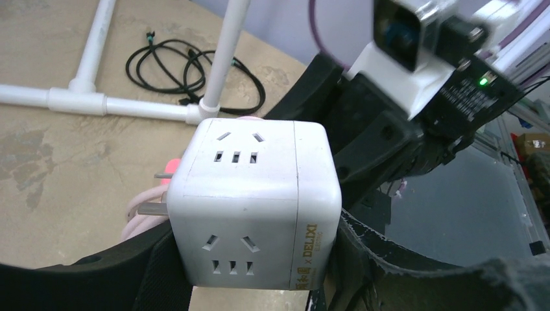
<question>If the pipe at pixel (83, 83) must leave the photo by the nearest side, which way does it travel, right or left?</question>
<answer>left</answer>
<question>Which way in the image should the plug at pixel (255, 197) be dragged so it ends up nearer the pipe at pixel (83, 83), left or right?</question>
<answer>left</answer>
<question>Starting at the camera, which would the arm touch after the shorter straight move, the pipe at pixel (83, 83) or the plug at pixel (255, 197)?</question>
<answer>the plug</answer>
<question>Pulled directly away from the camera, would the plug at pixel (255, 197) lead the way ahead of the pipe at pixel (83, 83)?</question>
<answer>no</answer>
